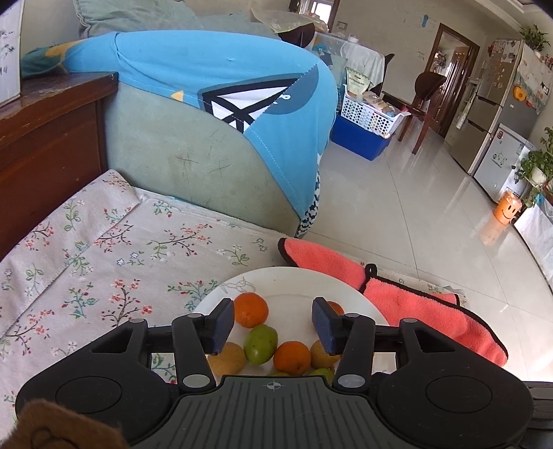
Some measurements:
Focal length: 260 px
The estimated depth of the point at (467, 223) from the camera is 1.38 m.
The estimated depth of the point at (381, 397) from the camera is 0.05 m.
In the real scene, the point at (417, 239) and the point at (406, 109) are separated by 0.93 m, point to point.
